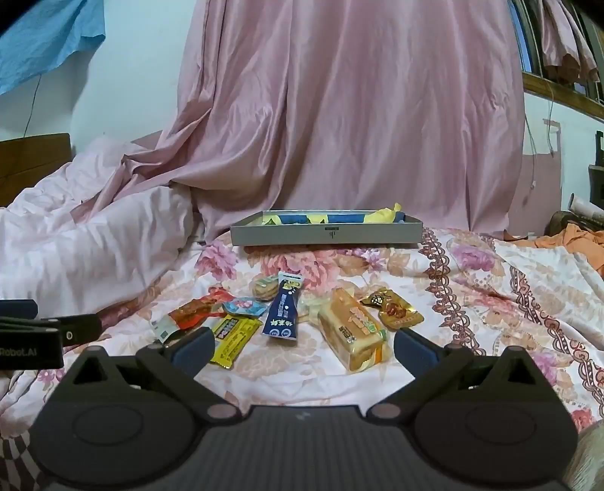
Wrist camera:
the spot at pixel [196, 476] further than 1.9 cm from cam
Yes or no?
Yes.
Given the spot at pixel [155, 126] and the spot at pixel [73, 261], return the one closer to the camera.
spot at pixel [73, 261]
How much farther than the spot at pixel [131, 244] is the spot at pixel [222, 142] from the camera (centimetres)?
25.7
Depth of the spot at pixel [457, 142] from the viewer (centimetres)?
72.5
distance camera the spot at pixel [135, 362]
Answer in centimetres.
7.4
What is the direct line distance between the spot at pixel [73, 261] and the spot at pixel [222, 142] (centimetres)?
51.6
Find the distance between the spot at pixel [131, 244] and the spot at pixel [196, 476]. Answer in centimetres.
50.5
